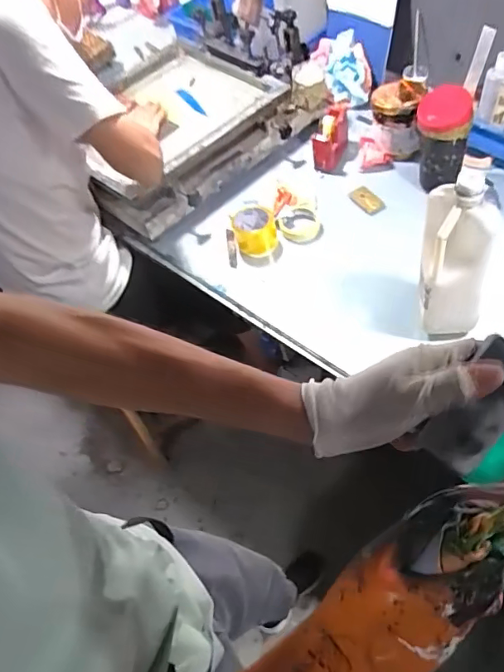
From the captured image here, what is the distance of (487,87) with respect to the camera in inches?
46.86

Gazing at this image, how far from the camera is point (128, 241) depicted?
136.2cm

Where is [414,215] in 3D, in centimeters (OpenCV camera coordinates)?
(42.4, -27.8, 127.9)

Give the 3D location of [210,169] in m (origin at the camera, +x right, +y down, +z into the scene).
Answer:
(-0.067, -0.354, 1.367)

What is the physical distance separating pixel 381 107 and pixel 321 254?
405mm

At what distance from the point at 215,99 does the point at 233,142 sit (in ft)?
0.50

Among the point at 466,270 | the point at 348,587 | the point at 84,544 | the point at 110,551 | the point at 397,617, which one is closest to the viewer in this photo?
the point at 397,617

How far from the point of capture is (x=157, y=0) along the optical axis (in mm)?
2047

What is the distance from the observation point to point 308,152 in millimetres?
1419

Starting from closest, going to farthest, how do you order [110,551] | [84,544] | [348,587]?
[348,587] < [84,544] < [110,551]

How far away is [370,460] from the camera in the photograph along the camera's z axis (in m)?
1.64

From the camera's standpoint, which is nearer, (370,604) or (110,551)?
(370,604)

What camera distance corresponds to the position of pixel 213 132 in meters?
1.35

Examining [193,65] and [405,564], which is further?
[193,65]

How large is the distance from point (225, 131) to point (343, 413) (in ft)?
3.82

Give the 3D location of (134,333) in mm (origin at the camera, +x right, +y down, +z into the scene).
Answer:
(-81, 9, 405)

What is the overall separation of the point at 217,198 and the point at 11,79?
16.83 inches

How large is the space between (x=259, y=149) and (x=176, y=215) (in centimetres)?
29.0

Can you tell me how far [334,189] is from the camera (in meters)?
1.40

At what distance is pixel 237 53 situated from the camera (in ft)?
5.06

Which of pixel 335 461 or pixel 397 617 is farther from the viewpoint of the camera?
pixel 335 461

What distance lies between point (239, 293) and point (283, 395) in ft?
2.69

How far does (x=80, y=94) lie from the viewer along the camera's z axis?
1.09m
